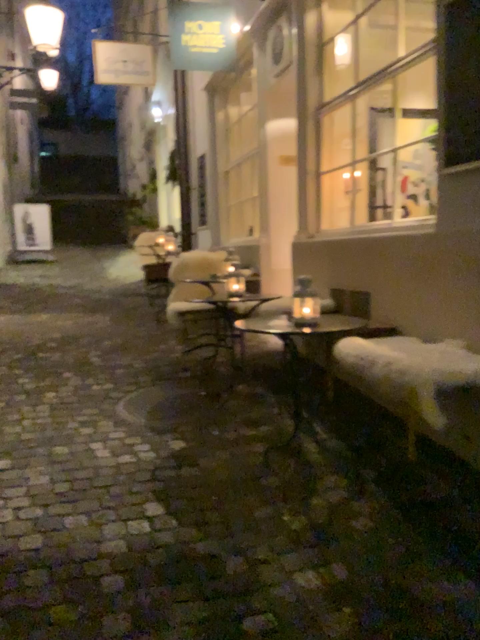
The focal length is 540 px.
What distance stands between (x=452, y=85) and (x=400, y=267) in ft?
3.07

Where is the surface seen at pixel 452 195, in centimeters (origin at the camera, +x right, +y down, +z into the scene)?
(98, -54, 247)

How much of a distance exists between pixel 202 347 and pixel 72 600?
2.99m

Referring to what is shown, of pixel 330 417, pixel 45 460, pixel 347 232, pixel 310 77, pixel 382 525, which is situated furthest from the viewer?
pixel 310 77

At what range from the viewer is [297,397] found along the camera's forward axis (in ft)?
8.03

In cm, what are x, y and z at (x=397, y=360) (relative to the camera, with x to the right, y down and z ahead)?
(71, 21, 242)

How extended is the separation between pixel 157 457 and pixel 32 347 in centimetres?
227

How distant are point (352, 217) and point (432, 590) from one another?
2.68 meters

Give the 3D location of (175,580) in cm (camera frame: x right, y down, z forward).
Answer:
(-22, 92, 184)

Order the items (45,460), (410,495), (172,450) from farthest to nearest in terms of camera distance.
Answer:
(172,450), (45,460), (410,495)

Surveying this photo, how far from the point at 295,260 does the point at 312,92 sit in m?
1.31

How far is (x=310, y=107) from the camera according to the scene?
421 cm

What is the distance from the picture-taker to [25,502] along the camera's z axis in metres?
2.27

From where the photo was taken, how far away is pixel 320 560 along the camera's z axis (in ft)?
6.39

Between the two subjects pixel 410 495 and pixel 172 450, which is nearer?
pixel 410 495

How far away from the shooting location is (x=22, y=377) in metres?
3.81

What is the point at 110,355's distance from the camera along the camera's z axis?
4.49 m

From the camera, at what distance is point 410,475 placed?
8.09ft

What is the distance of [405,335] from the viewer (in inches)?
114

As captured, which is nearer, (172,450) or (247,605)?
(247,605)

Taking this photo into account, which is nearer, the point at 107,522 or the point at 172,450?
the point at 107,522

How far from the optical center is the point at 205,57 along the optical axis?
453cm

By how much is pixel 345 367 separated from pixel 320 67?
8.65ft
